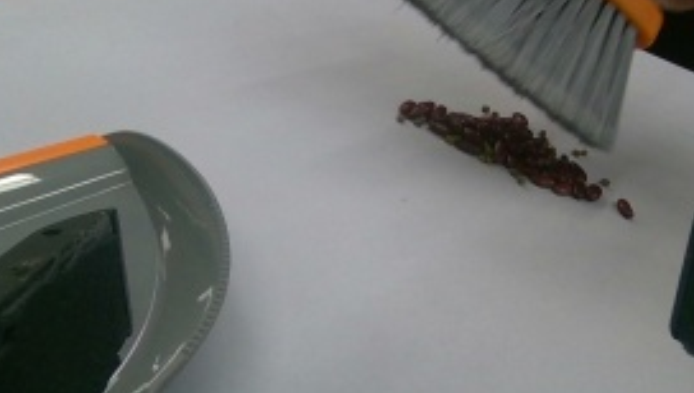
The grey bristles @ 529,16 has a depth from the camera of two hundred seventy-two millimetres.
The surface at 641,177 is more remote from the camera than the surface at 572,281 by ninety-seven millimetres.
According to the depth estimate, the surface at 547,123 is three hundred eighty-four millimetres from the camera.
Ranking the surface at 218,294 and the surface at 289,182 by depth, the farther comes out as the surface at 289,182.
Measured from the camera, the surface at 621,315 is two hundred forty-five millimetres away.
